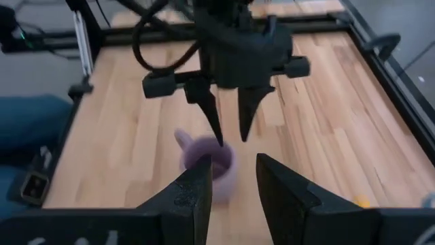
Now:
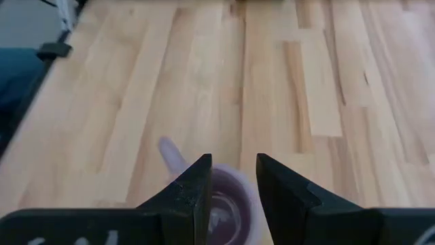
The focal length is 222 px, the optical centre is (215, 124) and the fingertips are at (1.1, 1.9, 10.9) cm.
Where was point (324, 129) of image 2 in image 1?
[273, 121]
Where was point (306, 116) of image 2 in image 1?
[261, 114]
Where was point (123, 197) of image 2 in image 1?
[150, 177]
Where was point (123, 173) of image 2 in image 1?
[147, 163]
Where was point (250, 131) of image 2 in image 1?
[228, 127]
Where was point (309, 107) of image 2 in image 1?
[263, 109]
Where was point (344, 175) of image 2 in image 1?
[288, 148]
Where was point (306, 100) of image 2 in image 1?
[261, 104]
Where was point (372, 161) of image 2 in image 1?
[303, 138]
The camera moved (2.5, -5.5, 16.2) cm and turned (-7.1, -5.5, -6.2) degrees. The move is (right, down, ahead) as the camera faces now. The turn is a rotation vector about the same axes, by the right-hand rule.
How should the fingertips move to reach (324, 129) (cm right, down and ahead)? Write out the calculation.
Same point in image 1: (273, 121)
Lens distortion: small
Corrected for the turn = (273, 121) rotated by (7.1, 5.5, 6.2) degrees = (298, 101)
Parallax in y = 101 - 129 = -28 px
Pixels from centre = 101 - 124 = -23 px
Depth = (focal length × move down - pixels from centre × move ahead) / parallax = (222 × (-5.5) - (-23) × 16.2) / (-28) = (-1221 - (-372.6)) / (-28) = -848.4 / (-28) = 30.3 cm
Right of the camera ≈ 15.0 cm
Down from the camera ≈ 0.7 cm
Offset = (right, down, depth) - fingertips = (15.0, 0.7, 30.3) - (1.1, 1.9, 10.9) = (13.9, -1.2, 19.4) cm
Between the fingers? no
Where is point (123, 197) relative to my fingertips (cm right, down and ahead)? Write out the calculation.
Same point in image 1: (150, 177)
Lens distortion: small
Corrected for the turn = (150, 177) rotated by (7.1, 5.5, 6.2) degrees = (170, 142)
Parallax in y = 142 - 197 = -55 px
Pixels from centre = 142 - 124 = 18 px
Depth = (focal length × move down - pixels from centre × move ahead) / parallax = (222 × (-5.5) - 18 × 16.2) / (-55) = (-1221 - 291.6) / (-55) = -1512.6 / (-55) = 27.5 cm
Right of the camera ≈ -11.6 cm
Down from the camera ≈ 9.1 cm
Offset = (right, down, depth) - fingertips = (-11.6, 9.1, 27.5) - (1.1, 1.9, 10.9) = (-12.7, 7.2, 16.6) cm
Between the fingers? no
